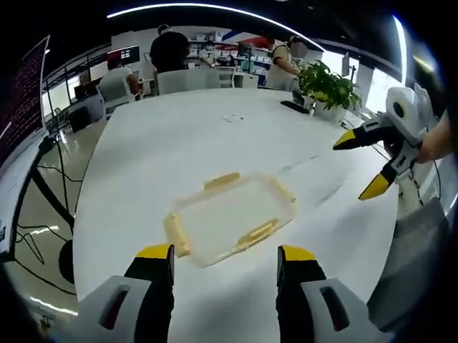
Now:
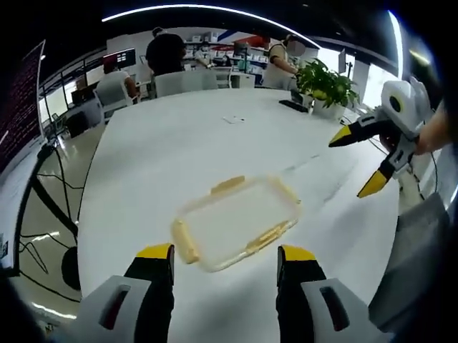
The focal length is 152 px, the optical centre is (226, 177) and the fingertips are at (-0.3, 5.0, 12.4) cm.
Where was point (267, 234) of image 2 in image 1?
[258, 230]
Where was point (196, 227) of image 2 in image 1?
[189, 221]
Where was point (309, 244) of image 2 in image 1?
[308, 244]
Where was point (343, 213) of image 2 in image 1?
[342, 214]
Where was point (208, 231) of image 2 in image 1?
[201, 225]
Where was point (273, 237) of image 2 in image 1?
[264, 234]
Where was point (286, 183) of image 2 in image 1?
[282, 182]
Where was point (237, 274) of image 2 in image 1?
[229, 270]
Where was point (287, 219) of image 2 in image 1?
[279, 217]
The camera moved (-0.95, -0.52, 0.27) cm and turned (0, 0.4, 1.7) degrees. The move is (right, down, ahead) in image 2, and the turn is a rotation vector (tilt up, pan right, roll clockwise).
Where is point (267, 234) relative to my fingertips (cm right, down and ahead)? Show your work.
Same point in image 1: (258, 230)
Lens distortion: small
Without the rotation = (258, 230) rotated by (0, -0.4, -1.7) degrees = (258, 229)
Shift in x = 258 - 267 = -9 px, too small to triangulate
Estimated depth ~ 16.6 cm
Right of the camera ~ 4.9 cm
Down from the camera ~ 6.7 cm
Offset = (right, down, depth) - fingertips = (4.9, 6.7, 16.6) - (-0.3, 5.0, 12.4) = (5.2, 1.7, 4.2) cm
Is that point where the fingertips would close? no
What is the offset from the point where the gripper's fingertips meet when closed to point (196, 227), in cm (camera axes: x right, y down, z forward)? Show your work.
Same point in image 1: (189, 221)
Lens distortion: small
Without the rotation = (189, 221) rotated by (0, -0.4, -1.7) degrees = (189, 222)
Shift in x = 189 - 196 = -7 px, too small to triangulate
Estimated depth ~ 20.3 cm
Right of the camera ~ -4.2 cm
Down from the camera ~ 7.1 cm
Offset = (right, down, depth) - fingertips = (-4.2, 7.1, 20.3) - (-0.3, 5.0, 12.4) = (-3.9, 2.1, 7.9) cm
Is that point where the fingertips would close? no
